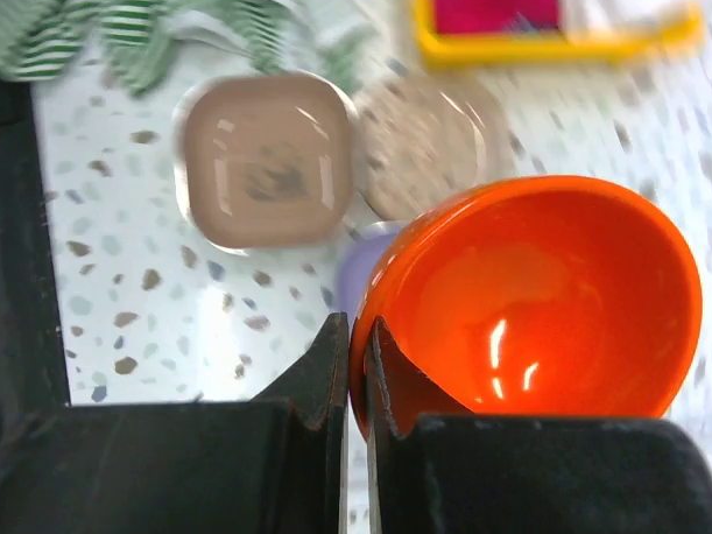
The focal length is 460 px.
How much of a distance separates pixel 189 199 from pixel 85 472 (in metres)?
0.365

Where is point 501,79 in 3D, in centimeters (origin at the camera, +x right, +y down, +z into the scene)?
(13.9, -17.9, 43.5)

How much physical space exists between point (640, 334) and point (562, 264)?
0.034 meters

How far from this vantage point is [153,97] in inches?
16.38

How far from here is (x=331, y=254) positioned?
41.6 centimetres

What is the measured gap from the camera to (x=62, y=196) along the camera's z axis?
0.407 metres

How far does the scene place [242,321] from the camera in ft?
1.341

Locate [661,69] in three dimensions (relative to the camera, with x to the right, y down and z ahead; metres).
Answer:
(0.302, -0.195, 0.445)

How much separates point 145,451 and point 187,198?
0.365 metres

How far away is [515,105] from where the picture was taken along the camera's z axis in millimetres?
435

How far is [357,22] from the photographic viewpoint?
410mm

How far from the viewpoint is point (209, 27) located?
39.0 centimetres

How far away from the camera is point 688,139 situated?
1.450ft

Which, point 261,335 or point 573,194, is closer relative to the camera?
point 573,194

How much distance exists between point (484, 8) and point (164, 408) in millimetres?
438

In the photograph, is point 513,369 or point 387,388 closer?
point 387,388

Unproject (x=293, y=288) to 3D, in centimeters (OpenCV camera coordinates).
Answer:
(-5.6, 1.9, 41.3)

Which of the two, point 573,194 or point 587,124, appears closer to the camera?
point 573,194

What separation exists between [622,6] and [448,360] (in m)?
0.357

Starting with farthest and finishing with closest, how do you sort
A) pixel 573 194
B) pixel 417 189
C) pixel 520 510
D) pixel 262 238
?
pixel 417 189
pixel 262 238
pixel 573 194
pixel 520 510

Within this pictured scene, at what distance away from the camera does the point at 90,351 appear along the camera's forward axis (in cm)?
40.0

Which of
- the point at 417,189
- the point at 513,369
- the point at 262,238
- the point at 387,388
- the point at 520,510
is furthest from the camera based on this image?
the point at 417,189

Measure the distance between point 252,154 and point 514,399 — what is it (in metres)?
0.311
